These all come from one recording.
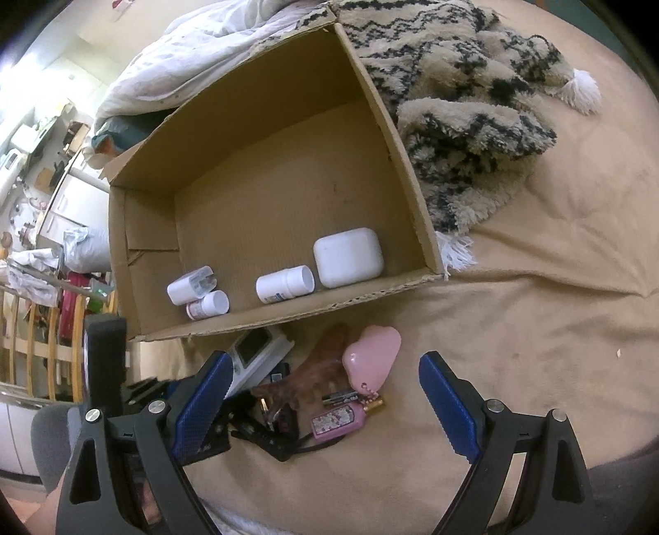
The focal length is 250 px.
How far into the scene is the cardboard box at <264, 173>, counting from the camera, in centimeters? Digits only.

24.0

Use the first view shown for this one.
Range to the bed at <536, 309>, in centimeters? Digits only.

14.4

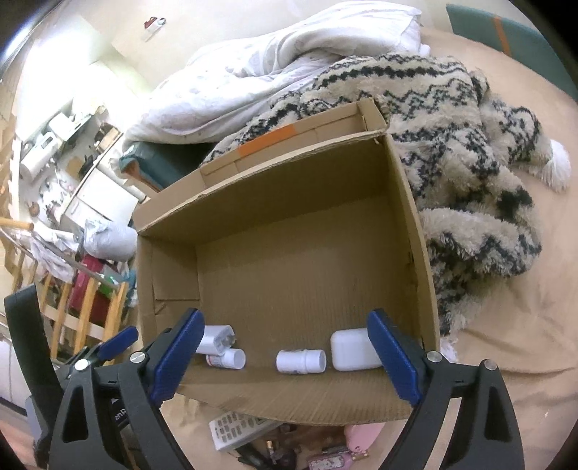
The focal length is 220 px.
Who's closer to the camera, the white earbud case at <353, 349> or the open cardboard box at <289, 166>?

open cardboard box

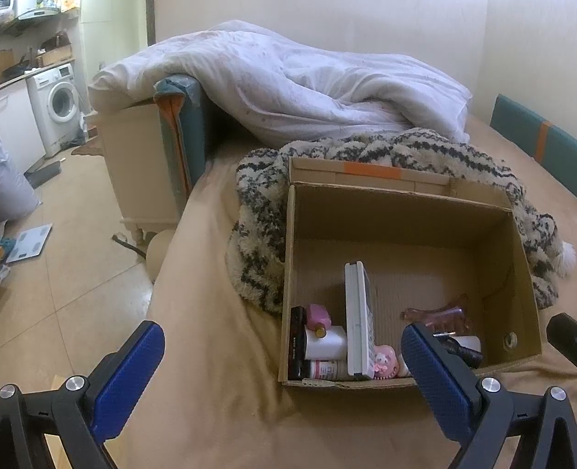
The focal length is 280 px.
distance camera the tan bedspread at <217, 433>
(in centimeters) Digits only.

21.7

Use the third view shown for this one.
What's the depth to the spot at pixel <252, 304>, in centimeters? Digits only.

33.8

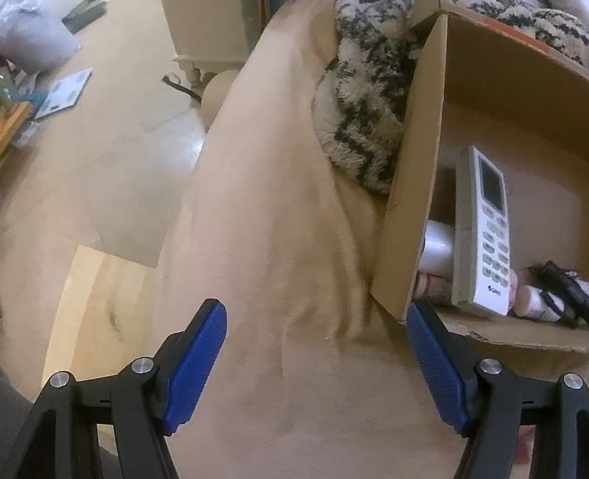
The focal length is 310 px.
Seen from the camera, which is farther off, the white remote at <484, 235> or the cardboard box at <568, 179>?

cardboard box

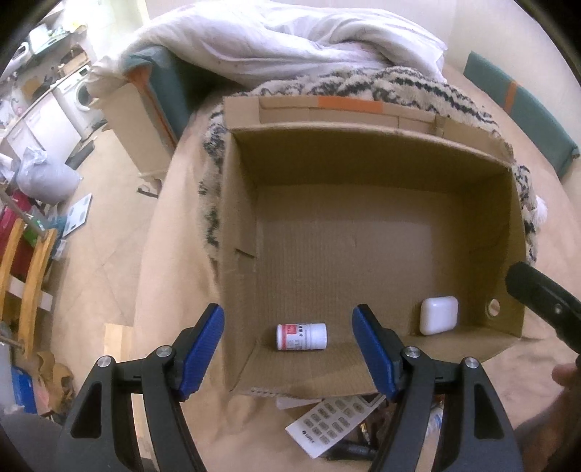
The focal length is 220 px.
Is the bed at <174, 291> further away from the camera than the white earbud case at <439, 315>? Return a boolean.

true

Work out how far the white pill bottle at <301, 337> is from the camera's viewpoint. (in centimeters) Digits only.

19.9

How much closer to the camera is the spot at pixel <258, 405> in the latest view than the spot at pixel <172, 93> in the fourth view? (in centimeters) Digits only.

77.7

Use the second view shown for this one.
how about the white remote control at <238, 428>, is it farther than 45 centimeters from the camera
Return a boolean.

false

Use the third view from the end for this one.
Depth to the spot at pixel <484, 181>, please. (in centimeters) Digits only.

48.0

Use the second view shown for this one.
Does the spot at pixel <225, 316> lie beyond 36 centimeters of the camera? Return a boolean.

false

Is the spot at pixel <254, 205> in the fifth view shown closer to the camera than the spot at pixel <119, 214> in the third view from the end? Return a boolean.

true

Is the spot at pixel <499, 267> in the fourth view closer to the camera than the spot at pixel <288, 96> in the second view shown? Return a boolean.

true

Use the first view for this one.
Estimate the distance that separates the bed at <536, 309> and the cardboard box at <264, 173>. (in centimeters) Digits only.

27.9

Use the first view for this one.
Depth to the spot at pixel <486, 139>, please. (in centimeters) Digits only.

13.3

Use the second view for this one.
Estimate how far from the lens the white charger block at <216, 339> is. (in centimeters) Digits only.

23.9

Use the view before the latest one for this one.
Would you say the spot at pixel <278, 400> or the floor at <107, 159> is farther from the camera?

floor at <107, 159>

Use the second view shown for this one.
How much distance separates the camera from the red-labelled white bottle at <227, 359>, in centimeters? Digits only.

24.2

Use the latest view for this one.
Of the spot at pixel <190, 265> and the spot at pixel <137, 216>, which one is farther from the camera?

spot at pixel <137, 216>

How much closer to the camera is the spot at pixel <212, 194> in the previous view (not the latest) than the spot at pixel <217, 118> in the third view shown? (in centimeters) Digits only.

38.1

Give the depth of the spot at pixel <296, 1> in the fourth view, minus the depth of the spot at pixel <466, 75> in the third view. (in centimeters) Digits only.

-101.9

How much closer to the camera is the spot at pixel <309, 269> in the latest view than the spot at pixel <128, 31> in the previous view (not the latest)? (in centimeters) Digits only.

95.8

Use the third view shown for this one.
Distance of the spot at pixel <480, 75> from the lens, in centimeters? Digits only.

140.3

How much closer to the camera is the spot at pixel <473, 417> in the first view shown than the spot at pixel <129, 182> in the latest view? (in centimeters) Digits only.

95.7

